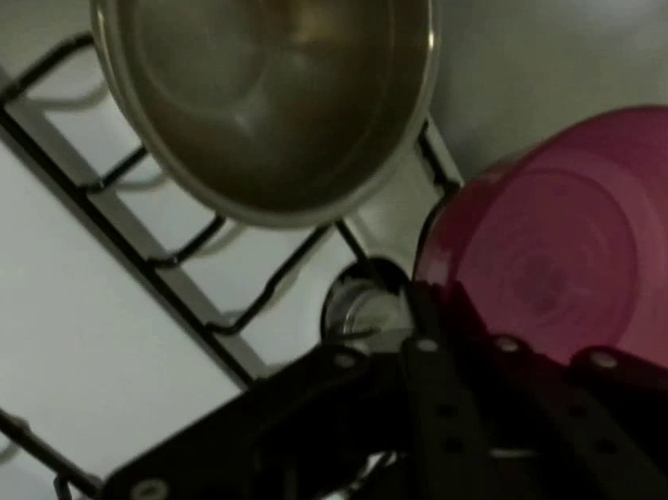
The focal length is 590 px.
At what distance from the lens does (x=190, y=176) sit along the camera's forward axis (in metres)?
0.235

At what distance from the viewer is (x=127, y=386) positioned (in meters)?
0.350

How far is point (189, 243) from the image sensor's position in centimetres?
35.2

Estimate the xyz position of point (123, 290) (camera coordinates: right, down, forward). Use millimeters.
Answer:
(-123, 24, 341)

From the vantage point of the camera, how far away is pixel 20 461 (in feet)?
1.107

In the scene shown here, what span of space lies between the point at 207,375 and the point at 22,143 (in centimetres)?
17.7

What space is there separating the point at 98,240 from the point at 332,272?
0.183 meters

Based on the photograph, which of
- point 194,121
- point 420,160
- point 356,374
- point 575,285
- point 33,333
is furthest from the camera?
point 420,160

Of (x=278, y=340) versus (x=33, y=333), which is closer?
(x=33, y=333)

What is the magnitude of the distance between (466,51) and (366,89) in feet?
0.509

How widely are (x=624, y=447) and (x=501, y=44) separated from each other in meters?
0.409

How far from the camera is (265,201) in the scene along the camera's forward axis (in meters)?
0.288

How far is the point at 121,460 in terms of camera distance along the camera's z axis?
1.158ft

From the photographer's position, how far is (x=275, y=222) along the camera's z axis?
0.271 meters

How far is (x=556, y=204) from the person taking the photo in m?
0.210

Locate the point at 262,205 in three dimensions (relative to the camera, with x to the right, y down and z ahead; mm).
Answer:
(-34, -21, 278)

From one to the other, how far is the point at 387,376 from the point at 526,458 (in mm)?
36

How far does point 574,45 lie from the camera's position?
43.3cm

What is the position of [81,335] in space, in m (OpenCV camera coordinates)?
(-0.144, 0.049, 0.330)

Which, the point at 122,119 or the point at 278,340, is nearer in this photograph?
the point at 122,119

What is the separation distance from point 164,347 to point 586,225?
25.4 centimetres

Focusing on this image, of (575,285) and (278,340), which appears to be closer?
(575,285)

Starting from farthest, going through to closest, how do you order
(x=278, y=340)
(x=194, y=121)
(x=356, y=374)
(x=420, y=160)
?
(x=420, y=160)
(x=278, y=340)
(x=194, y=121)
(x=356, y=374)
